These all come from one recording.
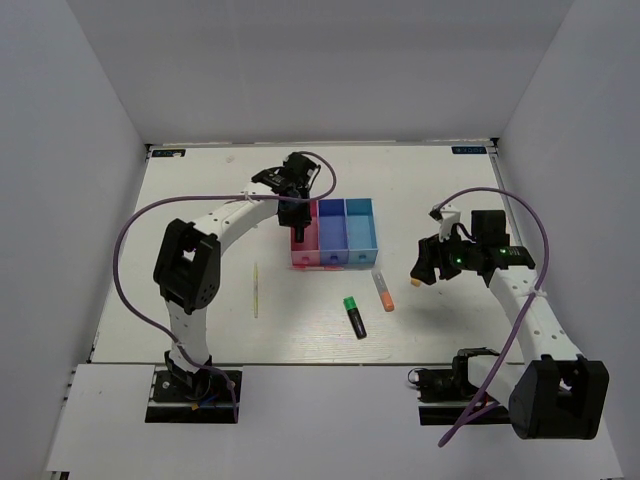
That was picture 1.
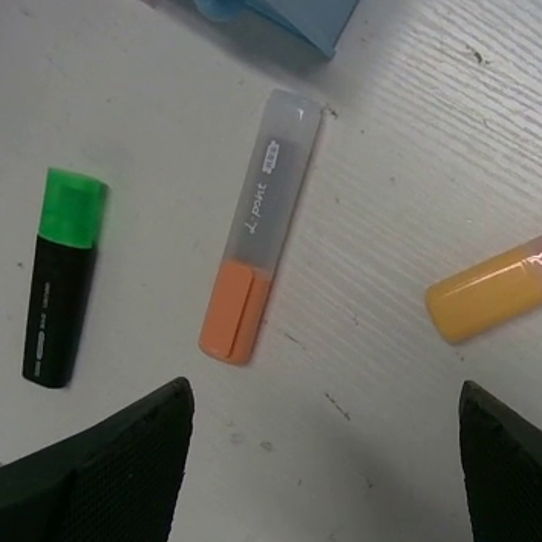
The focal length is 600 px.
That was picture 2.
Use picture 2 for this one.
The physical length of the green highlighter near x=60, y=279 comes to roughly 4.1 inches.
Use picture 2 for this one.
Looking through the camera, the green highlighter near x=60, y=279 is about 11.0 inches away.
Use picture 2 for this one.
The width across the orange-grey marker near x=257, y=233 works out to 0.9 inches.
